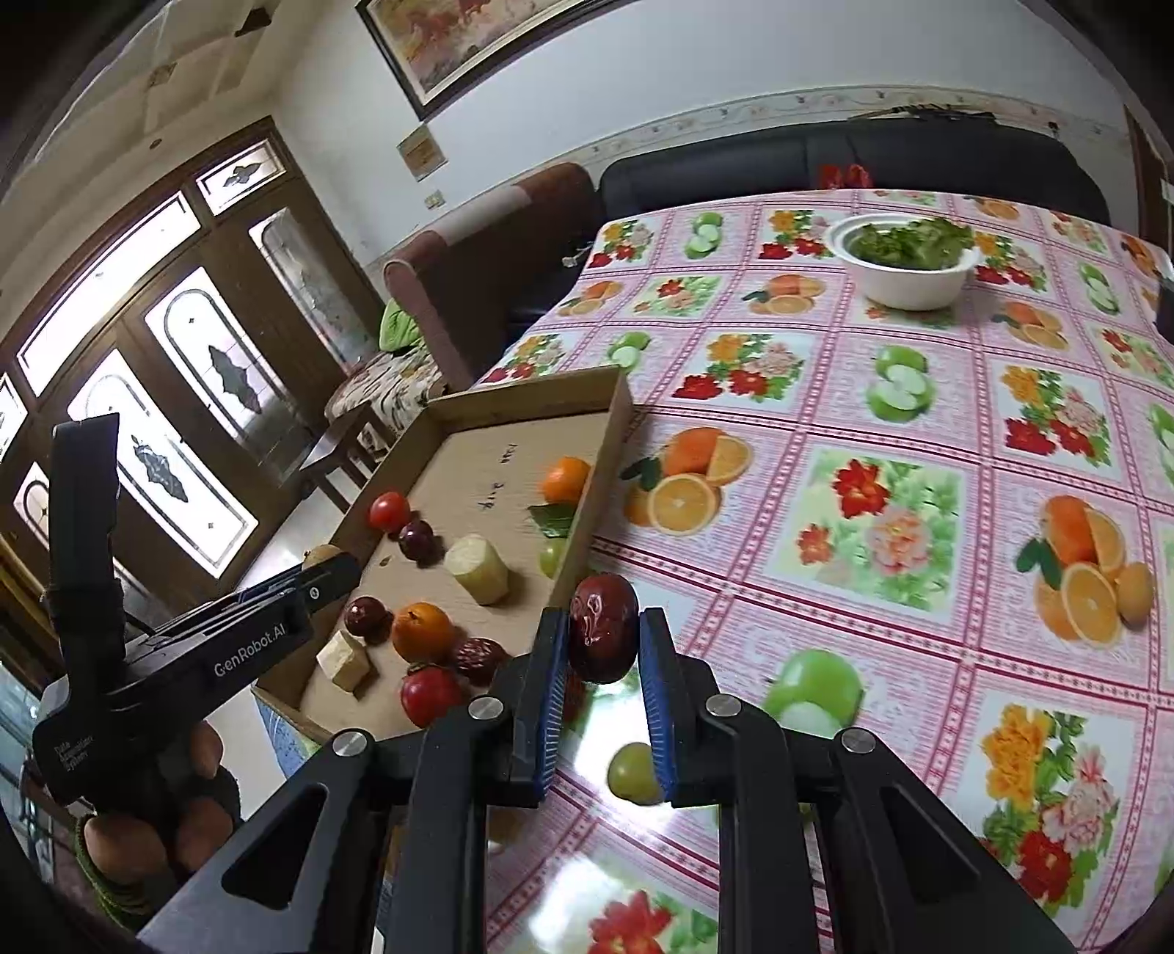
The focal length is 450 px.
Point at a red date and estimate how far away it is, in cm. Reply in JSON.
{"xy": [602, 628], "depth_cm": 11.0}
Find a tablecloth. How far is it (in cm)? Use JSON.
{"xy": [880, 528], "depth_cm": 19.9}
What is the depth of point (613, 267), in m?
0.55
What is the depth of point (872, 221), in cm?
32.3
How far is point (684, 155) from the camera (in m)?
1.23
